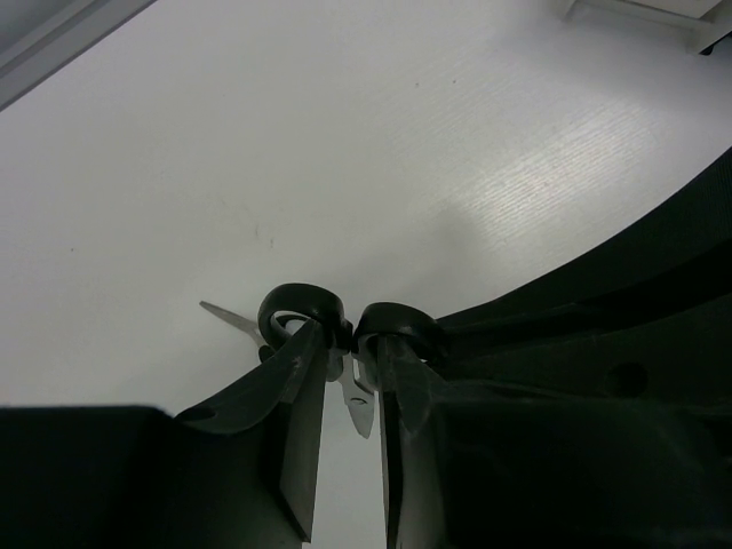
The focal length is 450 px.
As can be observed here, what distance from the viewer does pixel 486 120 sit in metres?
0.359

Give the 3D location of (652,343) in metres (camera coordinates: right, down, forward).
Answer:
(0.056, 0.012, 0.087)

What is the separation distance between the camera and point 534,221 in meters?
0.360

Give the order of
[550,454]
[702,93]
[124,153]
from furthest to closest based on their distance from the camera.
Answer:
[124,153] > [702,93] > [550,454]

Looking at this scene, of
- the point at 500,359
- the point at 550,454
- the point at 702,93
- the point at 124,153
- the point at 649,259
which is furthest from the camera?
the point at 124,153

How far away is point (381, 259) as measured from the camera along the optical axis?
0.372 metres

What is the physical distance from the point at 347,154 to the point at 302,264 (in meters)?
0.099

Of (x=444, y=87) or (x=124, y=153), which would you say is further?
(x=124, y=153)

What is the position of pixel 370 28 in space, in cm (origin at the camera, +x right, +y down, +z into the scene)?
(0.1, -20.6, 36.2)

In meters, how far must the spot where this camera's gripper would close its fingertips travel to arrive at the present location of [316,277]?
0.233

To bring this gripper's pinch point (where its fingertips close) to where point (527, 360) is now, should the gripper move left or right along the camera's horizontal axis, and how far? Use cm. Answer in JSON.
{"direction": "right", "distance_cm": 4.6}

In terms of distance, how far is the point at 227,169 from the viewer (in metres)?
0.379

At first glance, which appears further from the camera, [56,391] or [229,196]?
[56,391]

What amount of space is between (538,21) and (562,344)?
0.342 meters

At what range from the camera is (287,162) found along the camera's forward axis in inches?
14.75

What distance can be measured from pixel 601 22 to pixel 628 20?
0.068 feet

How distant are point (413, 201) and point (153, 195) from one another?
0.225 metres

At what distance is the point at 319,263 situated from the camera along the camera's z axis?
377 mm

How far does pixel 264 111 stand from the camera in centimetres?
37.4

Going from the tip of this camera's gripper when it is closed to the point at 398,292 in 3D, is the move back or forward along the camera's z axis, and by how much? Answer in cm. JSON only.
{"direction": "forward", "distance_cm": 22.3}

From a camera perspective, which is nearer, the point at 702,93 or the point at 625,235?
the point at 625,235

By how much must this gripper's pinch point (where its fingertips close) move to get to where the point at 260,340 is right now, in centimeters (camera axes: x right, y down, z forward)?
(-8.8, 3.5, 23.4)

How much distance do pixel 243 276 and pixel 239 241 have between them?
0.029m

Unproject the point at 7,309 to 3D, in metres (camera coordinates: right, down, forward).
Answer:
(-0.332, 0.026, 0.405)

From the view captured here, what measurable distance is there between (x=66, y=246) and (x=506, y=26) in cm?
42.0

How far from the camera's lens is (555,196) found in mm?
358

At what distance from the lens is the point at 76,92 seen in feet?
1.268
